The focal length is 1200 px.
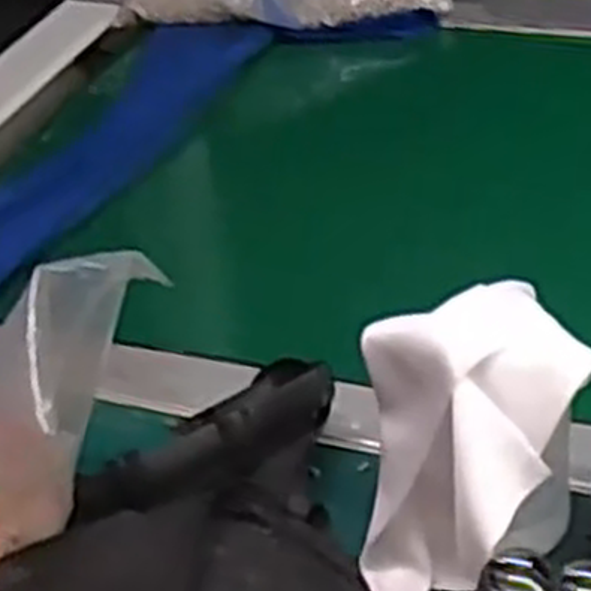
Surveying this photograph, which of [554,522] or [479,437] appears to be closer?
[479,437]

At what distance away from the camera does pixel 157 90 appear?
0.885 meters

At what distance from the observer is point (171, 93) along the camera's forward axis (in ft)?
2.878

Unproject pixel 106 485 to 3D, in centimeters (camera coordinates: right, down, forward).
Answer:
(-8.4, 8.5, 54.2)

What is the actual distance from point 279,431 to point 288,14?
464mm

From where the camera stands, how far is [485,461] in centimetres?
44.8

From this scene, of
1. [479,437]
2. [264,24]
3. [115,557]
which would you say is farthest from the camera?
[264,24]

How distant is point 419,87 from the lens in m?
0.970

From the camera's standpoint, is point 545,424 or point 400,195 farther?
point 400,195

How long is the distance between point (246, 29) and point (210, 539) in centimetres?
53.3

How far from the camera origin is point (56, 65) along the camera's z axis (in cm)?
98.3

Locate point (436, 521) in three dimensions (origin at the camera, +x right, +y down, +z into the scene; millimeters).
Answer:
(58, 93, 494)

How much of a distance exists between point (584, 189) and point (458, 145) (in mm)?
111

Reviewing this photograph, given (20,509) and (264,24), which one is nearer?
(20,509)

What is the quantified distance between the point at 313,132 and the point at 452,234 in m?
0.153

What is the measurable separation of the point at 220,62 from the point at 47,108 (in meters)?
0.141

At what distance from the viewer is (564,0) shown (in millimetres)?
907

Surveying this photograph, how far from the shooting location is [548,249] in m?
1.006

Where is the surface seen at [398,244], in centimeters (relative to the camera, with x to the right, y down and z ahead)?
(9.1, -4.5, 104.4)

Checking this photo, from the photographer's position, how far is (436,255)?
104.4cm

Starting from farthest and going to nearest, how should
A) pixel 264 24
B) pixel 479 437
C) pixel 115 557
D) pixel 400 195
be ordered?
1. pixel 400 195
2. pixel 264 24
3. pixel 115 557
4. pixel 479 437

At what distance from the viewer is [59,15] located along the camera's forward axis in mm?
1007

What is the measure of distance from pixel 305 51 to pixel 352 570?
1.770ft
